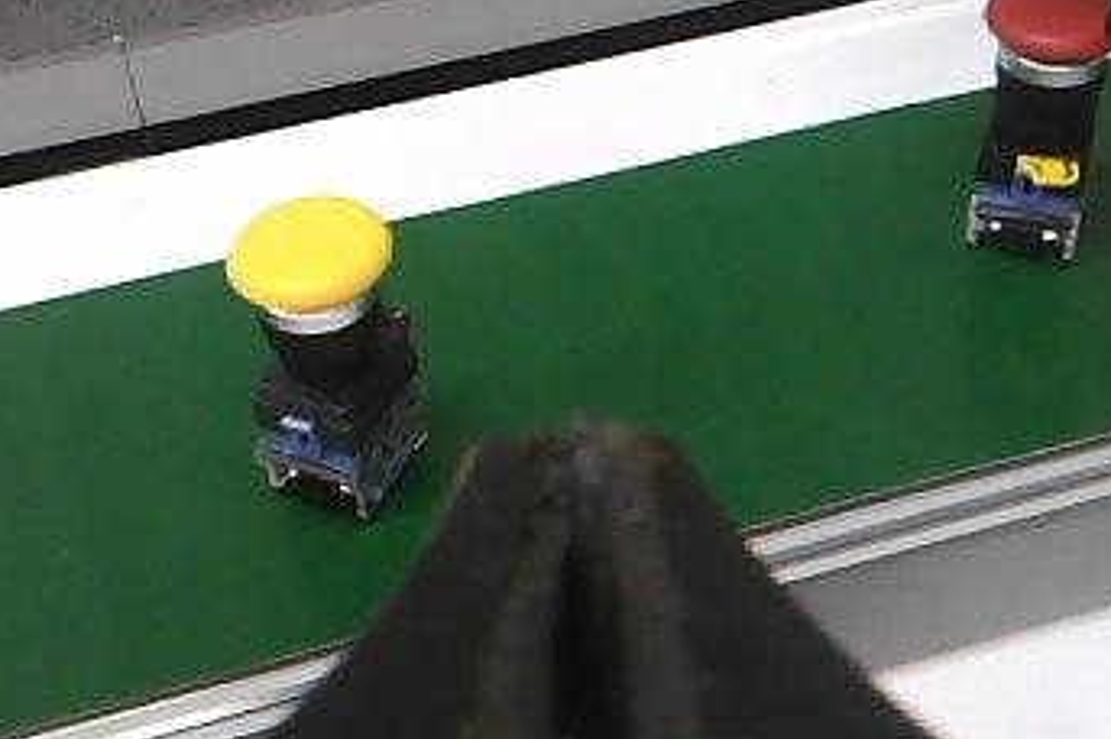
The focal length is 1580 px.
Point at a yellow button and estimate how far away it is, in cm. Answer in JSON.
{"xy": [319, 251], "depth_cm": 35.9}
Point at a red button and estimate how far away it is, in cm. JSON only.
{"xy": [1047, 21], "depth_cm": 42.2}
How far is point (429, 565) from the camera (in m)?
0.10
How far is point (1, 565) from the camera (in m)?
0.39
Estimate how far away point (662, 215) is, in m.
0.48
